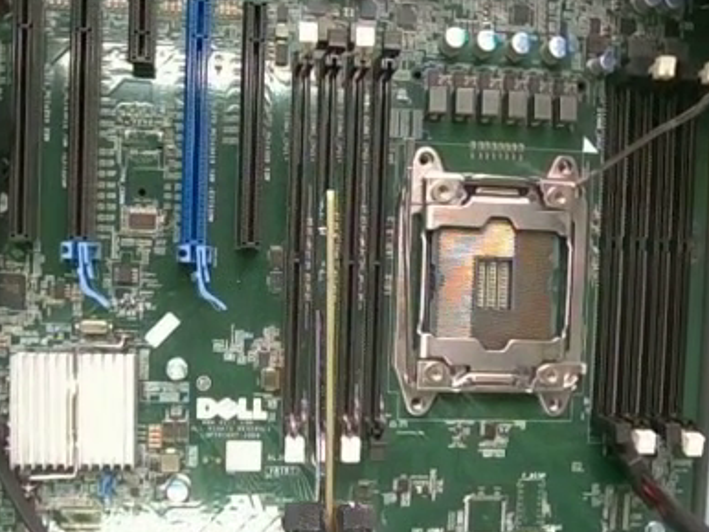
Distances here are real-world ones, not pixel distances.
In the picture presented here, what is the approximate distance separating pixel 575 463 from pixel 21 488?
215 millimetres

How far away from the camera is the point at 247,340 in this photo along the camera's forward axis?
27.1cm

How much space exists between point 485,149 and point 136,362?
15.7cm

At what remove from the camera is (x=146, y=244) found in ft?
0.87

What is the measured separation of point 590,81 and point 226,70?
0.14m

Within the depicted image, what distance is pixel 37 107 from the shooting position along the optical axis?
0.26 m

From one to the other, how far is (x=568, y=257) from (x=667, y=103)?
73 mm

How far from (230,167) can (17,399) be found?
114 millimetres

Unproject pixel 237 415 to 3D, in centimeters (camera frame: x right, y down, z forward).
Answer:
(-4.4, 5.7, 27.0)

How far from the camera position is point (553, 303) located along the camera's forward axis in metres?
0.29

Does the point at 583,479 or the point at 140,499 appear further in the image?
the point at 583,479

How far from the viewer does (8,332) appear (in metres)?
0.26

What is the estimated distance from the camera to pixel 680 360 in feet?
0.98

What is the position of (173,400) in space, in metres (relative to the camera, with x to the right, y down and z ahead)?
(-0.068, 0.051, 0.266)

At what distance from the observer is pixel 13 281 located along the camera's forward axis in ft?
0.84

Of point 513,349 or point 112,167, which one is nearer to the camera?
point 112,167

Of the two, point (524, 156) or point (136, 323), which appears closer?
point (136, 323)

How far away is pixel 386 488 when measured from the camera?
281 millimetres

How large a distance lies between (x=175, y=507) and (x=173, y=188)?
121 millimetres

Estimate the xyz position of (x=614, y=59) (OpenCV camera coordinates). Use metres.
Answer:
(0.102, -0.081, 0.296)

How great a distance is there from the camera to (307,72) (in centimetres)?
27.2
